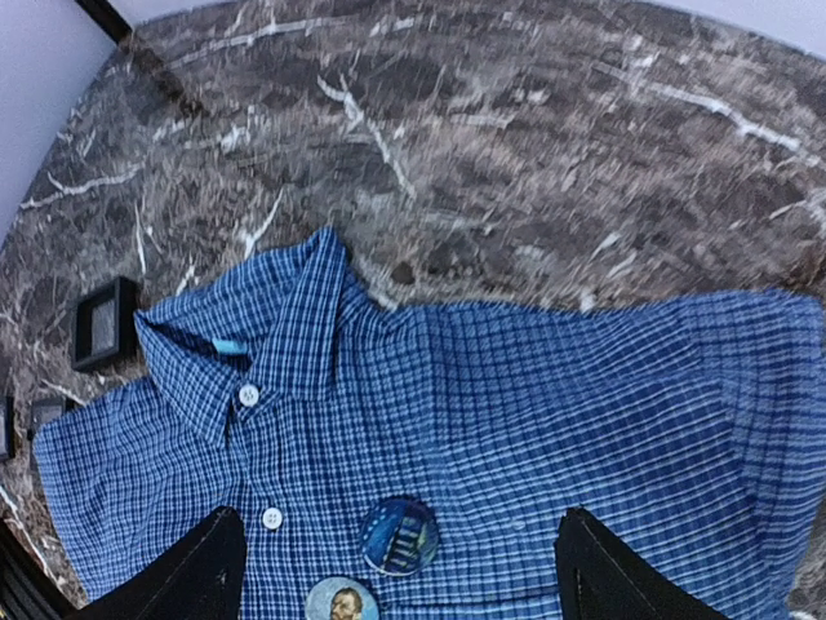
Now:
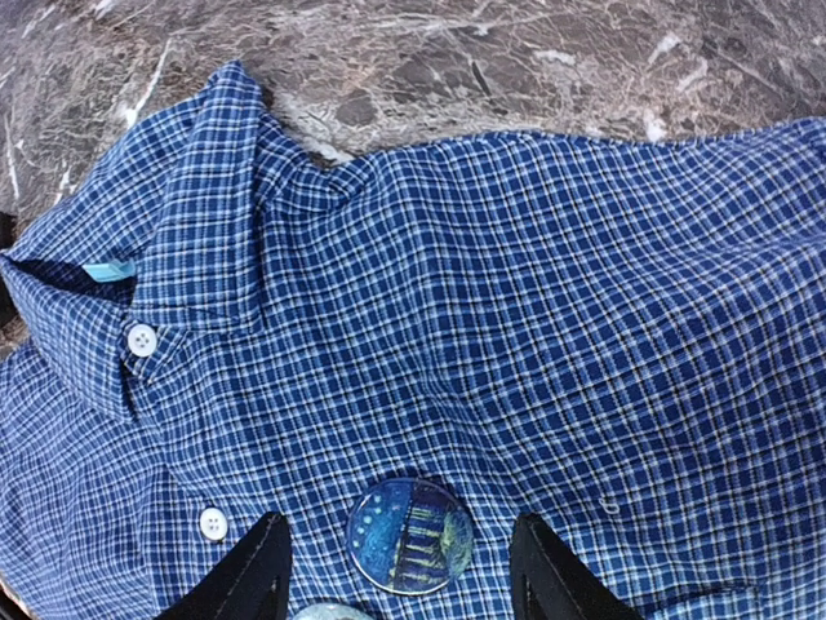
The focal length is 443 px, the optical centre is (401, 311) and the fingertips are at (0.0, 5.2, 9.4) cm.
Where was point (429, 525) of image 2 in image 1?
[412, 529]
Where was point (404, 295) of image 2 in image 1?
[416, 393]
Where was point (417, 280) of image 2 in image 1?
[424, 386]
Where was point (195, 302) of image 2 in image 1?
[293, 378]
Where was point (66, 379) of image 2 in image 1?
[180, 410]
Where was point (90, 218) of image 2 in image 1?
[220, 310]
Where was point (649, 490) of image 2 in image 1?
[544, 515]
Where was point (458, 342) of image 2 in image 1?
[442, 421]
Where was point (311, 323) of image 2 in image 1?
[360, 401]
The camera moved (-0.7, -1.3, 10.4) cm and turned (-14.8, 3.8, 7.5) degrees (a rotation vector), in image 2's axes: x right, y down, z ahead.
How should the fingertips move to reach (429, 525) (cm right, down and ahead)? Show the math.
In image 1: (412, 529)
Lens distortion: too large to triangulate
Estimated depth ≈ 13.0 cm
Right of the camera ≈ 0.9 cm
Down from the camera ≈ 6.9 cm
Offset = (right, down, depth) - fingertips = (0.9, 6.9, 13.0) - (0.0, 5.2, 9.4) = (0.9, 1.7, 3.6) cm
Would closing now pinch that exact spot? no
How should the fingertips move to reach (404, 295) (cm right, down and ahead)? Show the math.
In image 1: (416, 393)
Lens distortion: too large to triangulate
Estimated depth ≈ 13.6 cm
Right of the camera = (x - centre x) · depth / focal length = (404 - 401) · 13.6 / 443 = 0.1 cm
Down from the camera = (y - centre y) · depth / focal length = (295 - 311) · 13.6 / 443 = -0.5 cm
Offset = (right, down, depth) - fingertips = (0.1, -0.5, 13.6) - (0.0, 5.2, 9.4) = (0.1, -5.7, 4.2) cm
Would closing now pinch that exact spot? no
